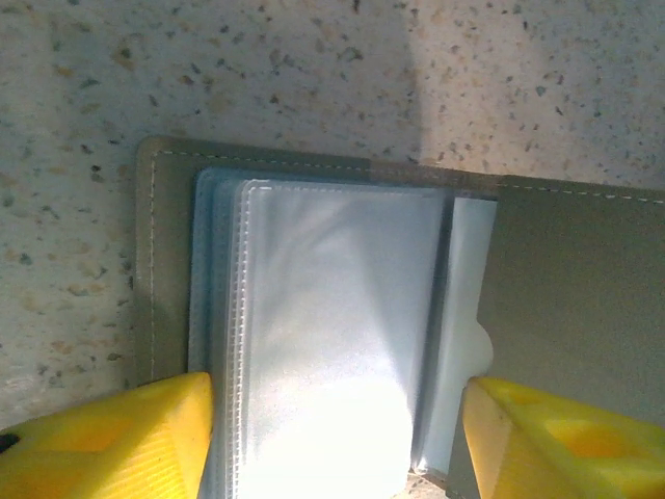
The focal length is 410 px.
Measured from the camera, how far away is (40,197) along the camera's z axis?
8.2 centimetres

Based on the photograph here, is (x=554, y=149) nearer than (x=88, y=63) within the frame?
No

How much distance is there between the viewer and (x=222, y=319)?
3.62 inches

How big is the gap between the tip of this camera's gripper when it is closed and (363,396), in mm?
26

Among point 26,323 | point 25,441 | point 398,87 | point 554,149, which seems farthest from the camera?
point 554,149

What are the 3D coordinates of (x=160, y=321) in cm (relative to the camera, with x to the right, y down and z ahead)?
(-4.2, 1.8, 9.7)

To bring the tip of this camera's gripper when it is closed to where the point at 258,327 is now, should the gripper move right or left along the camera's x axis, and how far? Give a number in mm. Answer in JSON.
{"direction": "left", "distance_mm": 19}

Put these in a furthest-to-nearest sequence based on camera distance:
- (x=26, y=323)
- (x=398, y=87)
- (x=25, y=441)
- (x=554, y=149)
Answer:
1. (x=554, y=149)
2. (x=398, y=87)
3. (x=26, y=323)
4. (x=25, y=441)

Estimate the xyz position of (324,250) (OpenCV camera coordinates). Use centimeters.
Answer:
(-0.2, 0.0, 10.0)

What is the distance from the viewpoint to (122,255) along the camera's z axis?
0.091 m

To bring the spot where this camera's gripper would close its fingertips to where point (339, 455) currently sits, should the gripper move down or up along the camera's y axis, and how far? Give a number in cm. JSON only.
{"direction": "down", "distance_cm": 2.6}

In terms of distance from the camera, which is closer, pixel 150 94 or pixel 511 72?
pixel 150 94

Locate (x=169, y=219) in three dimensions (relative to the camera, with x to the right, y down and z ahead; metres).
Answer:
(-0.038, -0.007, 0.093)

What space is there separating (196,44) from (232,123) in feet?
0.059

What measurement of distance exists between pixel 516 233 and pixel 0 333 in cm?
12.5

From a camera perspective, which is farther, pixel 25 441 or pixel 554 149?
pixel 554 149

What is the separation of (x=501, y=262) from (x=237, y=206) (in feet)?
0.244

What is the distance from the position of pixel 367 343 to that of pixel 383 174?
4.8cm

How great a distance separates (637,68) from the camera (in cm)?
15.2

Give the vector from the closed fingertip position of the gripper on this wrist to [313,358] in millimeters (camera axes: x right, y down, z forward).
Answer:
(-6, -6, 12)

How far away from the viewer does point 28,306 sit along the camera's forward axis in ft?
0.280

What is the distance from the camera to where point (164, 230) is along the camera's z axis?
9.3 centimetres

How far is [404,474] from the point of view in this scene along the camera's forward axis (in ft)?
0.440

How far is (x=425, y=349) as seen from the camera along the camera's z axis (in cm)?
12.7

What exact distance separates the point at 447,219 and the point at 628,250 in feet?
0.148

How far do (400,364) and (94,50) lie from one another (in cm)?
11.0

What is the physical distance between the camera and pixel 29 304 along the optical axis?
8.5cm
